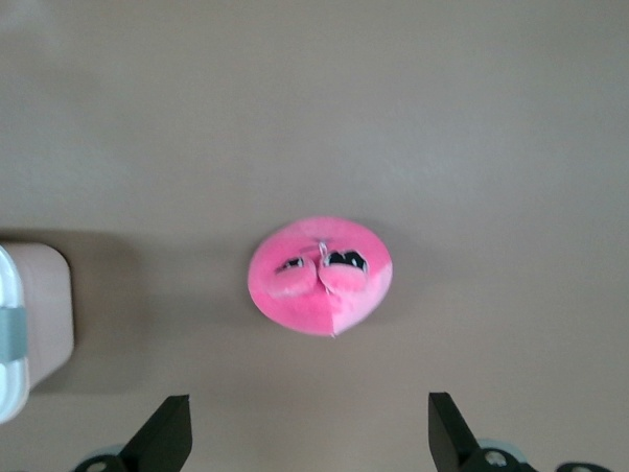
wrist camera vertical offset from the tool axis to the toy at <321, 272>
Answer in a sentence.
Measured in the wrist cam image, the toy at <321, 272>'s vertical distance from the end effector's aim line is 0.3 inches up.

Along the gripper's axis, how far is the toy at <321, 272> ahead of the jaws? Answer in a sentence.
Only counting the approach direction, the toy at <321, 272> is forward of the fingertip plane by 10.8 inches.

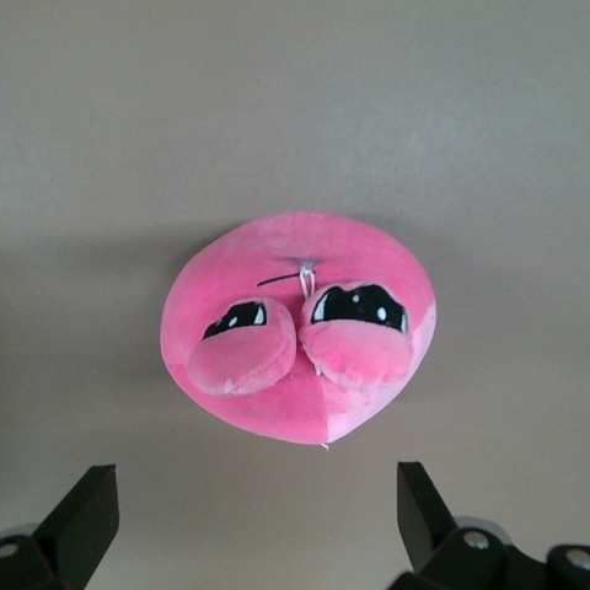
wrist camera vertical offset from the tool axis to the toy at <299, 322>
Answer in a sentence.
Measured in the wrist cam image, the toy at <299, 322>'s vertical distance from the end effector's aim line is 1.5 inches up.

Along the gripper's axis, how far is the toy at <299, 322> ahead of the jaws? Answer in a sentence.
Only counting the approach direction, the toy at <299, 322> is forward of the fingertip plane by 3.1 inches.

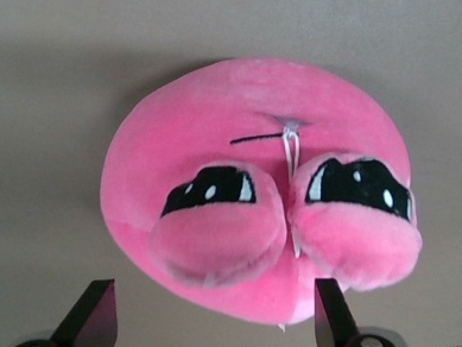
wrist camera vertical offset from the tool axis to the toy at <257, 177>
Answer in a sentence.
Measured in the wrist cam image, the toy at <257, 177>'s vertical distance from the end effector's aim line is 1.3 inches up.

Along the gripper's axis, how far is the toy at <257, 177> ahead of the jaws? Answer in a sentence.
Only counting the approach direction, the toy at <257, 177> is forward of the fingertip plane by 1.7 inches.

